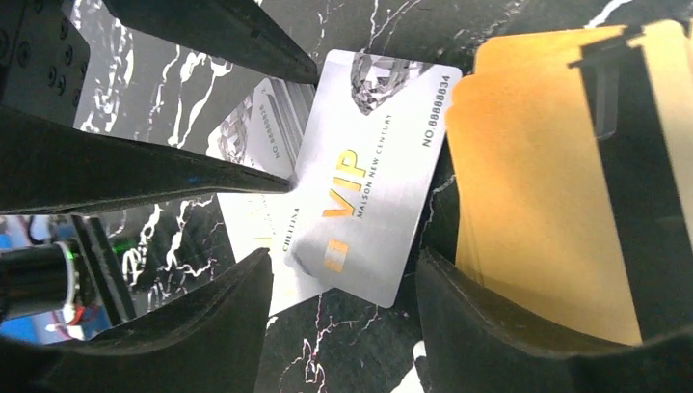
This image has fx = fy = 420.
Tell me if the spot at <219, 212> is farther away than the spot at <284, 371>.
(a) No (b) Yes
Answer: b
Give me the depth of the spot at <472, 285>.
(a) 201mm (b) 55mm (c) 105mm
Answer: c
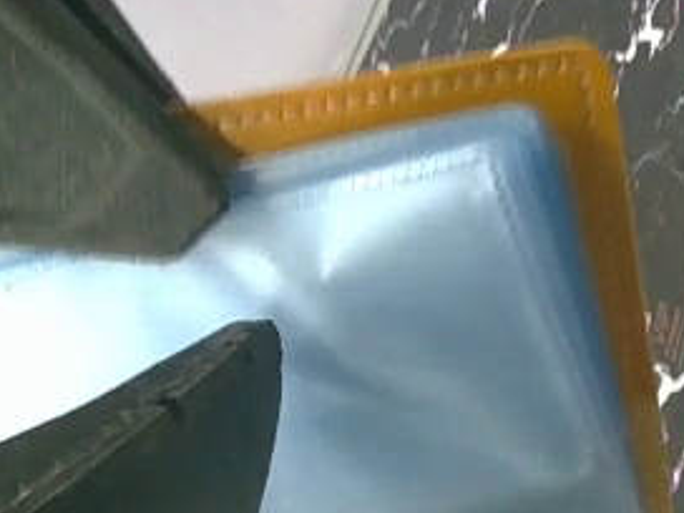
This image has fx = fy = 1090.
Tell me if the spot at <670, 23> is farther away than the spot at <333, 373>.
(a) Yes (b) No
Answer: a
Give me the depth of the spot at <132, 413>.
(a) 169mm (b) 52mm (c) 77mm (d) 114mm
Answer: d
